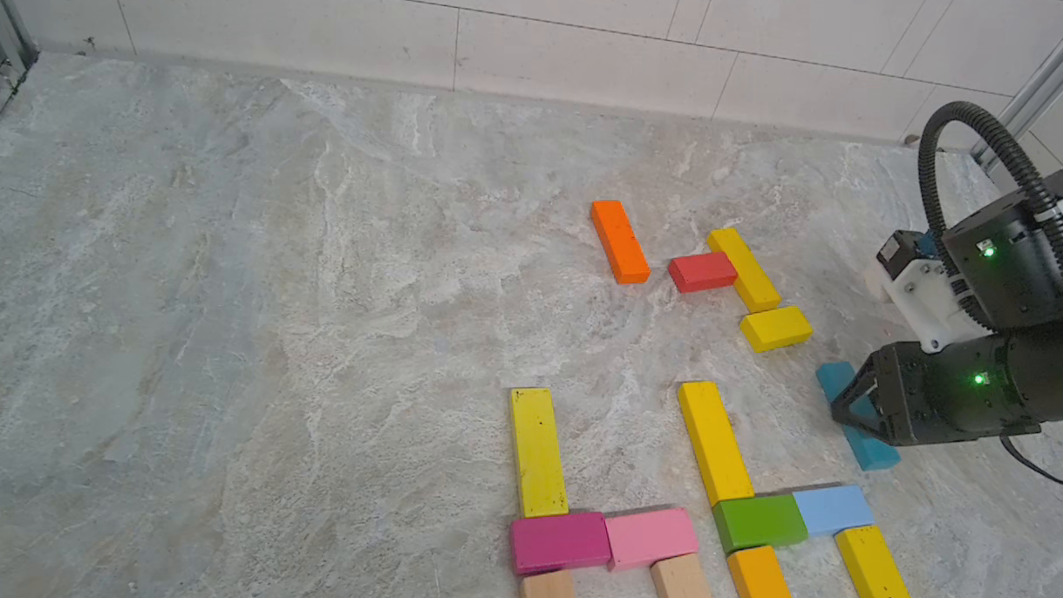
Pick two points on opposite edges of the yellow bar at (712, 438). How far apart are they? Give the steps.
Real span ≈ 8.5 cm
Edge pixels: (695, 382), (732, 498)
Span in pixels = √((732 − 695)² + (498 − 382)²) = 122 px
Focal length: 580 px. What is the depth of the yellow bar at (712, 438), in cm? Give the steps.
Distance = focal length × real span ÷ span in pixels = 580 × 8.5 ÷ 122 = 40.4 cm
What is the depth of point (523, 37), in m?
0.610
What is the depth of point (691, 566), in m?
0.370
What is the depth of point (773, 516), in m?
0.403
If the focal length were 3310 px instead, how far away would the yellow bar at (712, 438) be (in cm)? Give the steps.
Distance = focal length × real span ÷ span in pixels = 3310 × 8.5 ÷ 122 = 230.6 cm
